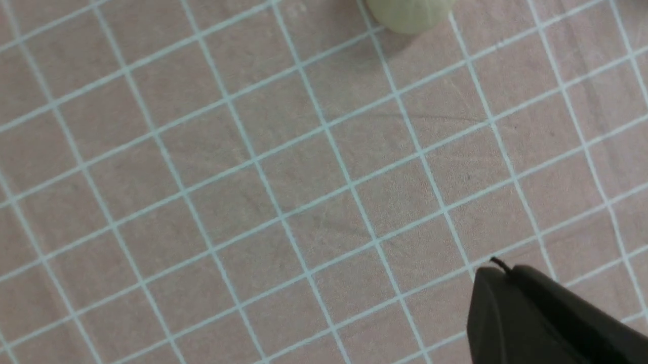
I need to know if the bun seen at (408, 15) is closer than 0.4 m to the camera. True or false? True
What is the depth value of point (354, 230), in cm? Its depth is about 29 cm.
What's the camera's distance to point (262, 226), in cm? That's 29 cm.
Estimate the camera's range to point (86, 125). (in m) Looks like 0.28 m.
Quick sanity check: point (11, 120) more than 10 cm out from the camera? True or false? True
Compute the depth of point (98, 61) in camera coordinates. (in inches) Depth: 11 in.
